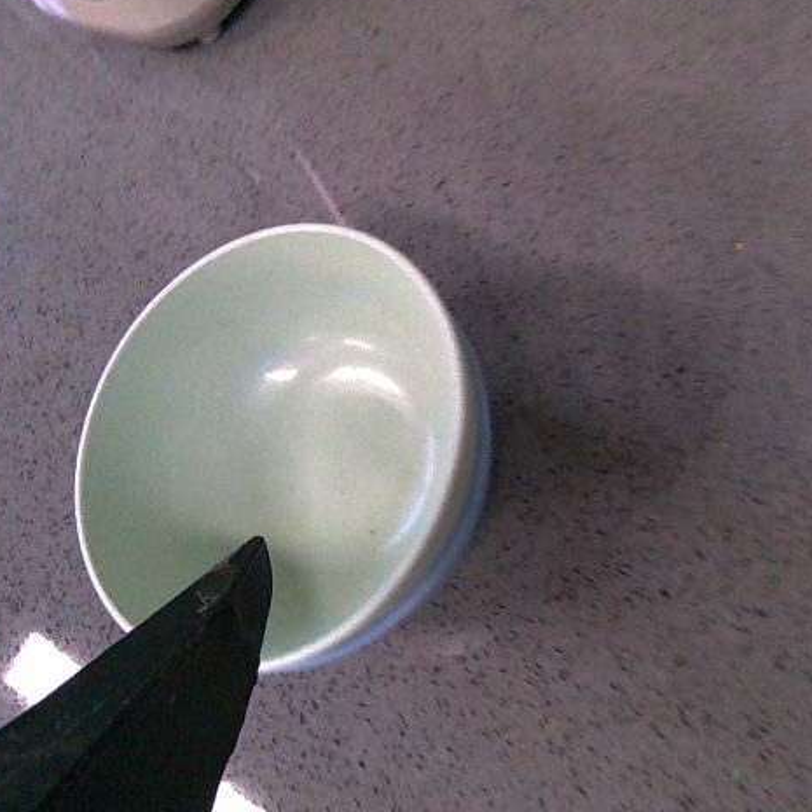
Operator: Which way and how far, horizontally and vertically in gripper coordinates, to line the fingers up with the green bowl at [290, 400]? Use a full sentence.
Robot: In the gripper's frame, pointing the fingers straight at the green bowl at [290, 400] calls for a shift of 84 millimetres to the left and 67 millimetres down.
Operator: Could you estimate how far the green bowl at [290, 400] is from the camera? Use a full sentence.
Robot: The green bowl at [290, 400] has a depth from the camera of 273 millimetres.
